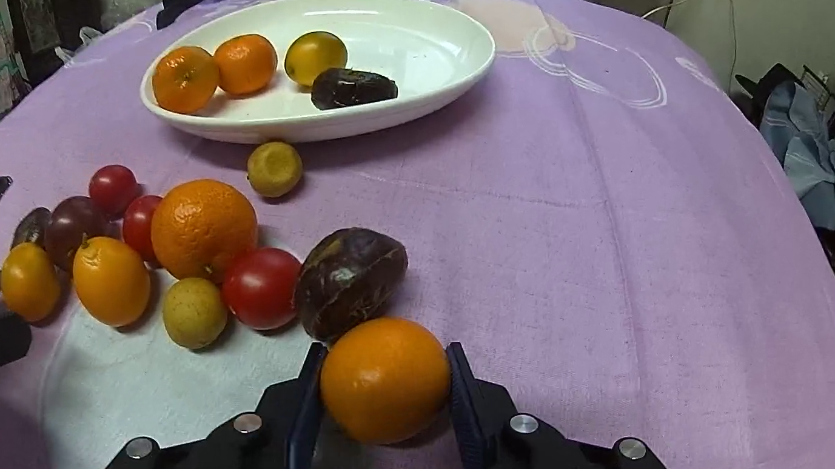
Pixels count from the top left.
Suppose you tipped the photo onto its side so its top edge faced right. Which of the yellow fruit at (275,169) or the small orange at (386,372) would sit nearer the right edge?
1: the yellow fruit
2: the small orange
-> 1
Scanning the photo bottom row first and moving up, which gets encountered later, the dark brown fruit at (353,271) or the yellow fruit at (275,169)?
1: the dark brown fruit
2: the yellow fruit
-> 2
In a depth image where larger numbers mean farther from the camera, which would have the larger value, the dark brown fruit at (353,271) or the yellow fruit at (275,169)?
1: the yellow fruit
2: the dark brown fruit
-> 1
